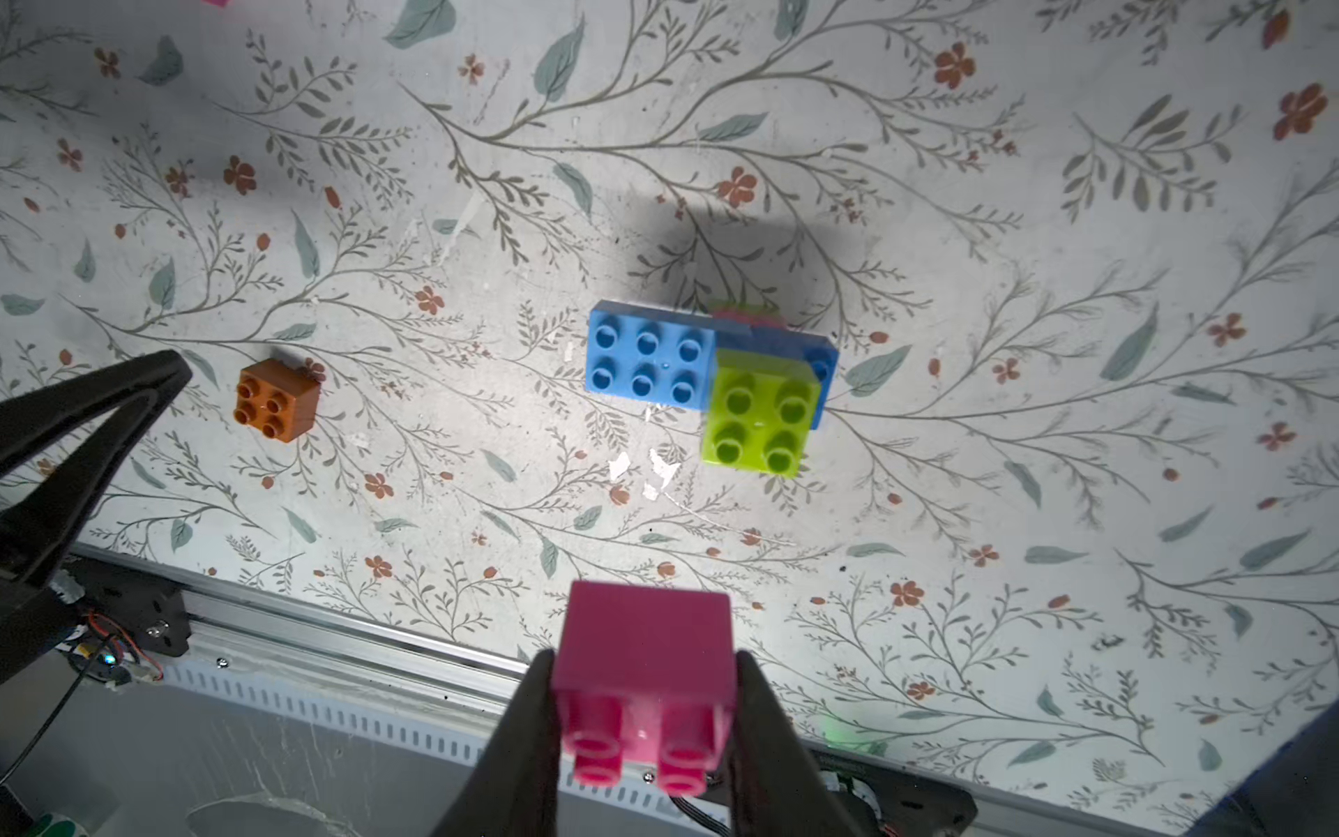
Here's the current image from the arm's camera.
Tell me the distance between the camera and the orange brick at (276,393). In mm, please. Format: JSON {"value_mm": 255}
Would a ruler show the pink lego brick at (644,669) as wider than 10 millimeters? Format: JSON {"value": true}
